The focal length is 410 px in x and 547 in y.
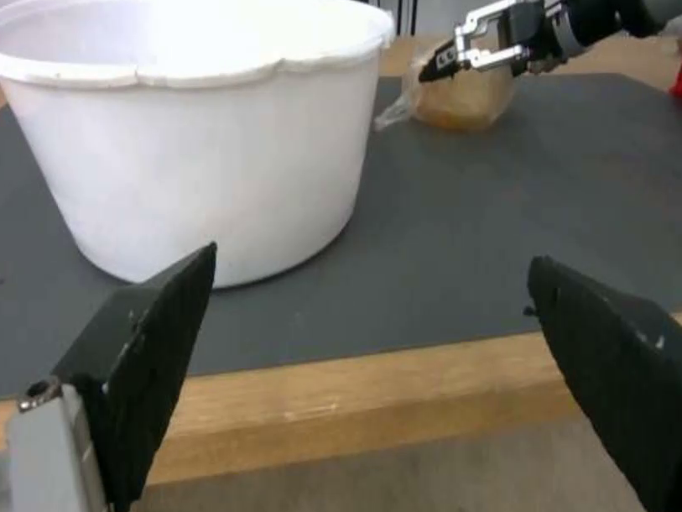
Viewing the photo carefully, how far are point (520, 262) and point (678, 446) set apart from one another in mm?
178

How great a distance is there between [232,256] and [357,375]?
75mm

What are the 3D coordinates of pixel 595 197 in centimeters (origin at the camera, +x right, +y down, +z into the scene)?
(19.0, -3.3, 30.6)

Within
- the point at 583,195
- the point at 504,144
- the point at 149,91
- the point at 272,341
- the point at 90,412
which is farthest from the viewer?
the point at 504,144

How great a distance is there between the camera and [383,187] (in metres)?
0.31

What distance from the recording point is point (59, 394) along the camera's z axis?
0.07m

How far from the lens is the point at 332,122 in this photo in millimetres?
195

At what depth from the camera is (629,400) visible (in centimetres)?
8.4

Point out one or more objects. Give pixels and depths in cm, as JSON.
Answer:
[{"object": "white bowl", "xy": [179, 118], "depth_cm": 15.8}, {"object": "ball", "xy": [461, 101], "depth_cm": 37.6}]

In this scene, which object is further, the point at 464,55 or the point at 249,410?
the point at 464,55

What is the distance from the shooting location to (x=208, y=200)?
0.18 metres

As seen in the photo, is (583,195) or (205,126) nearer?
(205,126)

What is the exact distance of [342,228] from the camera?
263 mm

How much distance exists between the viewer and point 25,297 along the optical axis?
8.09 inches

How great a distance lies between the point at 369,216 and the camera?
0.28 metres

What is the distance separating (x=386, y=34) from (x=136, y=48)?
20.5cm

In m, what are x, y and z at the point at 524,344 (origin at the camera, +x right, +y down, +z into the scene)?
(0.088, 0.032, 0.195)

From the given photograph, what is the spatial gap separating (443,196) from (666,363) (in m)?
0.23
